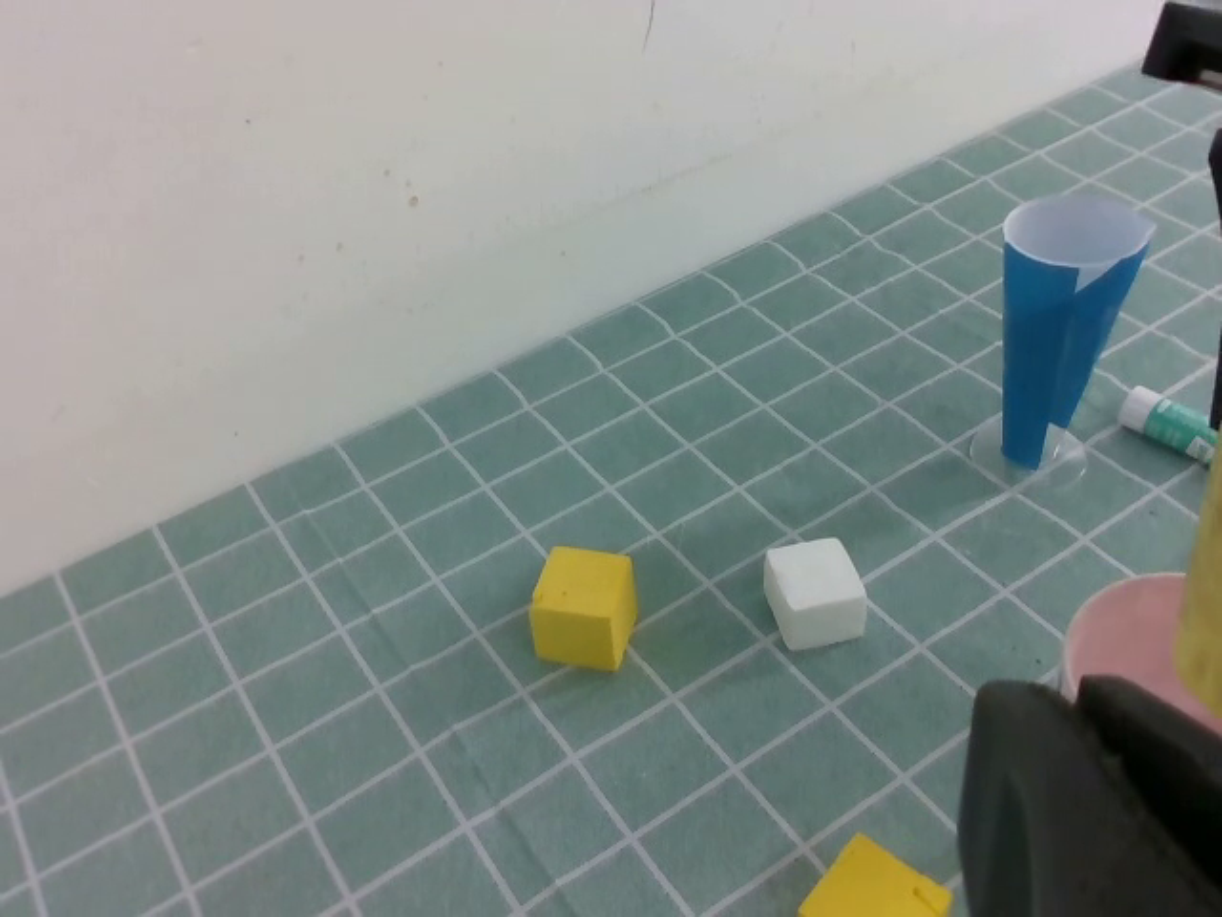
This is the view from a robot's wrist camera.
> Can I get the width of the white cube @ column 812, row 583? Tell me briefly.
To grasp the white cube @ column 812, row 583, the gripper must open about 3.8 cm.
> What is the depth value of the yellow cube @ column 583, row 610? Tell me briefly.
The yellow cube @ column 583, row 610 appears at a camera distance of 47.5 cm.
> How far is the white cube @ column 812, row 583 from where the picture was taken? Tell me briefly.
From the lens, the white cube @ column 812, row 583 is about 48.0 cm away.
